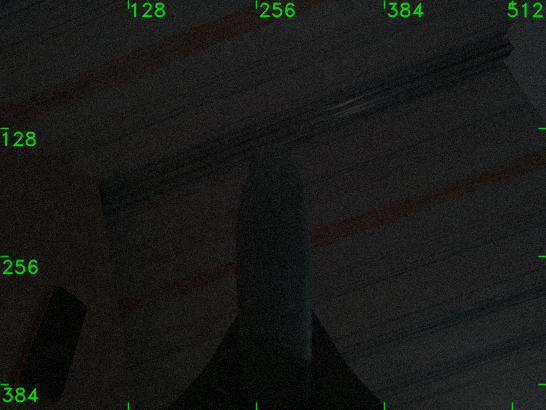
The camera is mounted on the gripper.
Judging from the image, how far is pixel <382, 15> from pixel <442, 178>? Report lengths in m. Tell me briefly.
About 0.340 metres apart.
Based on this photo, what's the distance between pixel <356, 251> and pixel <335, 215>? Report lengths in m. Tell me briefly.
About 0.084 metres apart.
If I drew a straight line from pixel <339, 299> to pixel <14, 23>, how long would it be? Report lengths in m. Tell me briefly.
Around 0.644 metres, point to point.
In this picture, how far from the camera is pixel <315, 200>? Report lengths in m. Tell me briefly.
Depth: 0.712 metres.
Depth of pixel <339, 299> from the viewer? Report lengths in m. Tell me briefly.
It's 0.651 metres away.
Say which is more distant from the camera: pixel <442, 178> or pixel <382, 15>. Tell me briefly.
The more distant is pixel <442, 178>.
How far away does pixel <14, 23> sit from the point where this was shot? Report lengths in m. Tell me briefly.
Estimated at 0.380 metres.
